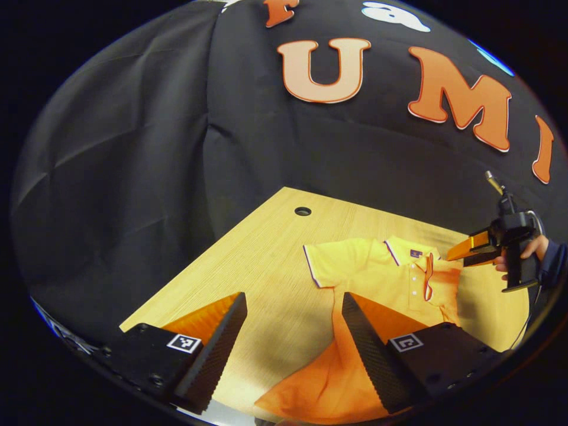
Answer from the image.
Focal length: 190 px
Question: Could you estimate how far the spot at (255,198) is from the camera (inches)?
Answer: It's roughly 31.2 in from the lens.

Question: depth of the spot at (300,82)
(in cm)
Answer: Somewhere near 47.0 cm.

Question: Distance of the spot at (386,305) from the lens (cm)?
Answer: Maybe 29.6 cm.

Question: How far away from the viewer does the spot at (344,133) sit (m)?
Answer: Roughly 0.534 m.

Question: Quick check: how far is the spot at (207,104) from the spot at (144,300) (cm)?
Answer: About 95.0 cm apart.

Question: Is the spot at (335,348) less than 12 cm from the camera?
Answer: no

